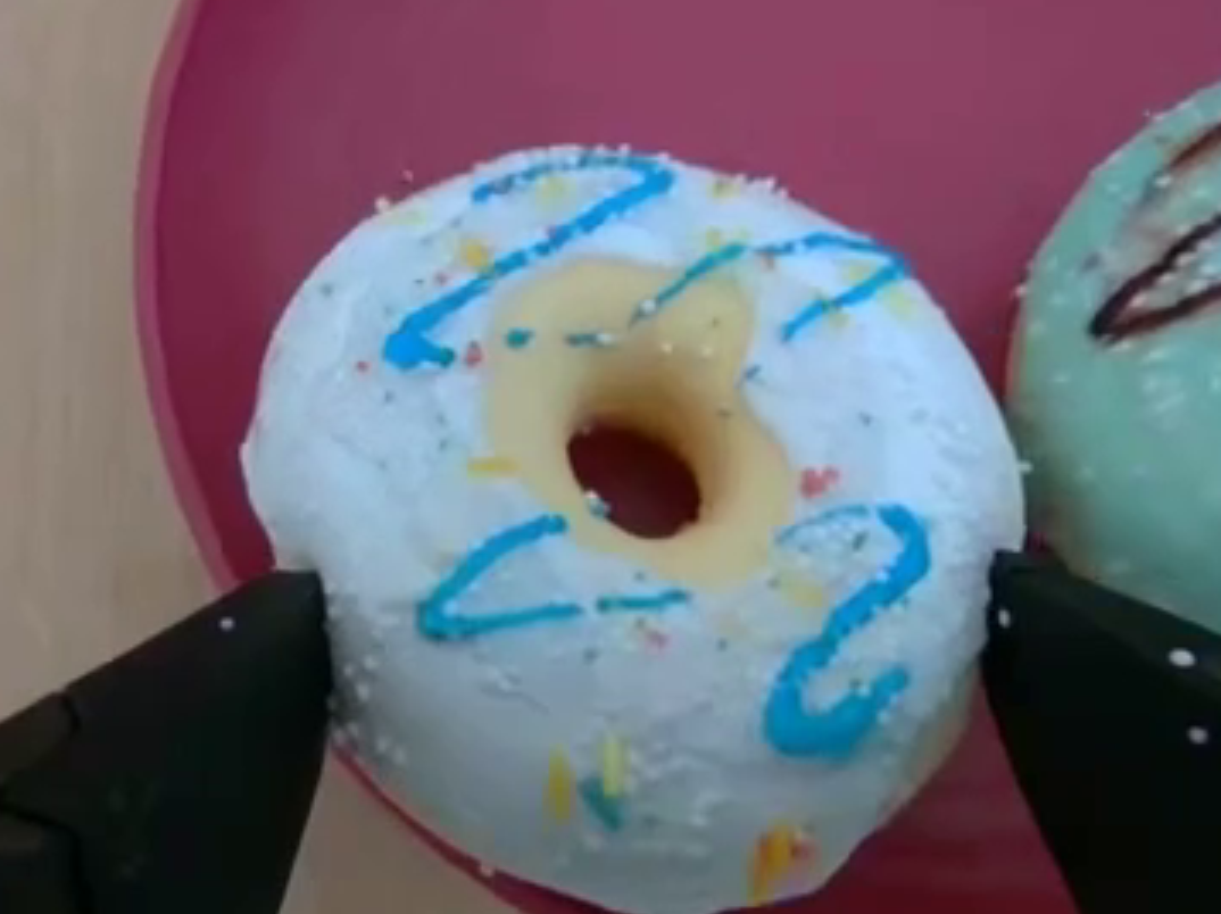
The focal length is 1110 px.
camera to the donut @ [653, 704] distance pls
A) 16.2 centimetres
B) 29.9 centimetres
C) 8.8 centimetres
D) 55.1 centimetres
C
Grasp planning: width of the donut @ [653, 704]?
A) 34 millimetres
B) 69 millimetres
B
